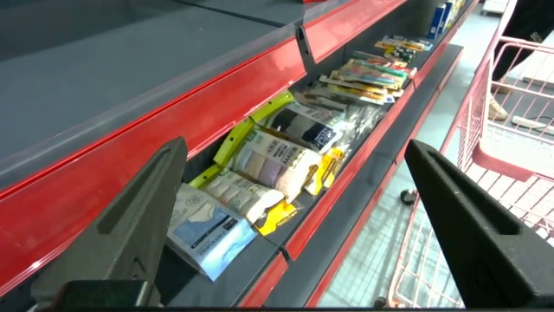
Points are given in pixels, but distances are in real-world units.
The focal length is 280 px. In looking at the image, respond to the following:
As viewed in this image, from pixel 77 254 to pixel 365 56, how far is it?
51.86 inches

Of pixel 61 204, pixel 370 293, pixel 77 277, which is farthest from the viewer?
pixel 370 293

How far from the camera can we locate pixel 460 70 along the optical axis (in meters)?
2.260

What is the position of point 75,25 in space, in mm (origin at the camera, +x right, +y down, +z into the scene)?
(-214, -148, 307)

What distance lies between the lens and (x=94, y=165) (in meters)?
0.164

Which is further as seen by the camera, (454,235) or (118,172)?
(118,172)

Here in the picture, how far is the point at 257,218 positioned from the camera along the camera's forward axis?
609 millimetres

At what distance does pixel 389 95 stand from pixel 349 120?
0.283m

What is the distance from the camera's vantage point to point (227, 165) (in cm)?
75.2

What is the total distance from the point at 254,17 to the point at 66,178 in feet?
0.756

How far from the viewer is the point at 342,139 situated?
0.720m

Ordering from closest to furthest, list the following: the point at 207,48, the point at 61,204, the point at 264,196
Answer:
the point at 61,204 → the point at 207,48 → the point at 264,196

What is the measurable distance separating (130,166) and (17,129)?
0.062 metres

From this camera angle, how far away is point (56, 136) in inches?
6.22

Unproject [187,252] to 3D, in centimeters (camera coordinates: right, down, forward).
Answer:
(-16.3, 17.0, 53.7)

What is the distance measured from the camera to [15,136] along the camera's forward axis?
157 millimetres

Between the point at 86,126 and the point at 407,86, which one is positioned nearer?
the point at 86,126

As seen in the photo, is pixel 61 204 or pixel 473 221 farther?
pixel 61 204

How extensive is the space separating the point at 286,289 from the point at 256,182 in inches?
16.74

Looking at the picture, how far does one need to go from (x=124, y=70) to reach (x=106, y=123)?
0.067m

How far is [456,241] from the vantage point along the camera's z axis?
9.6cm

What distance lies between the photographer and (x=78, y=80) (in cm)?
20.6

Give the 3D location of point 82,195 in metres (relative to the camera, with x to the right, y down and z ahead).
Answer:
(-0.109, 0.019, 0.162)
